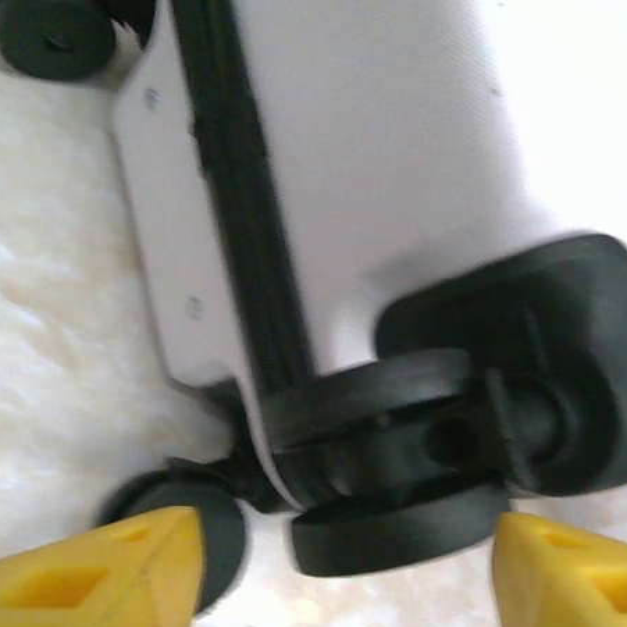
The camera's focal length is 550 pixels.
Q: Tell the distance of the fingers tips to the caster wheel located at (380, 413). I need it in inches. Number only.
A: 1.5
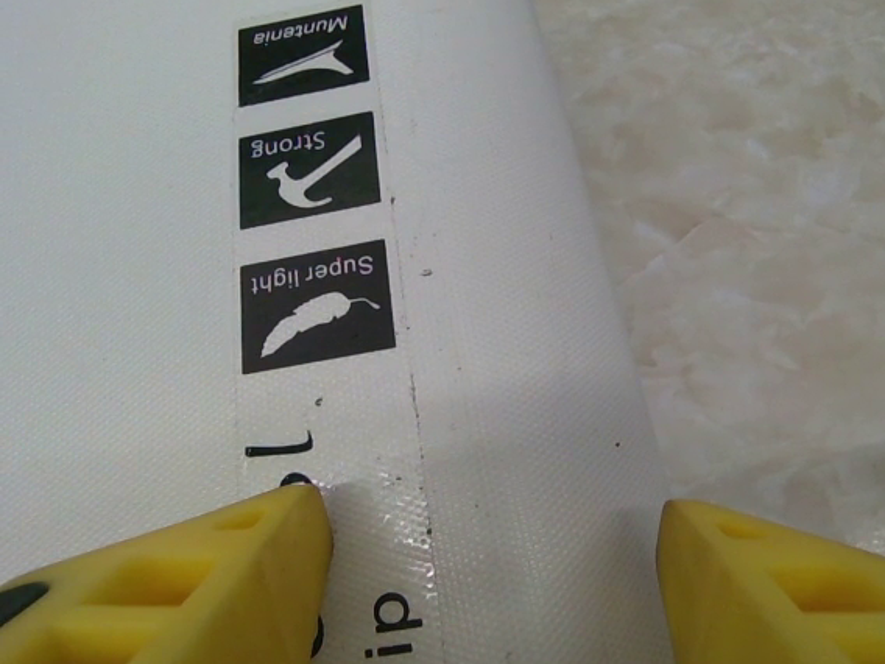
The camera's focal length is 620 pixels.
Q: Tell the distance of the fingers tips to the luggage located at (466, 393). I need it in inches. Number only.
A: 1.1
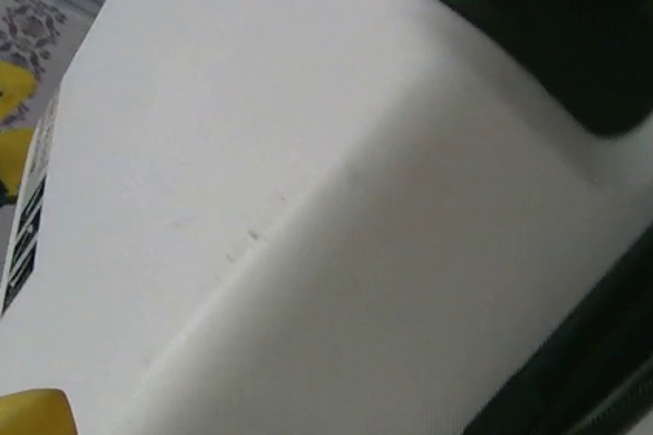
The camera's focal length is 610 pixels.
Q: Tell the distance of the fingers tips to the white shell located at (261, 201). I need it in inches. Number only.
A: 2.2
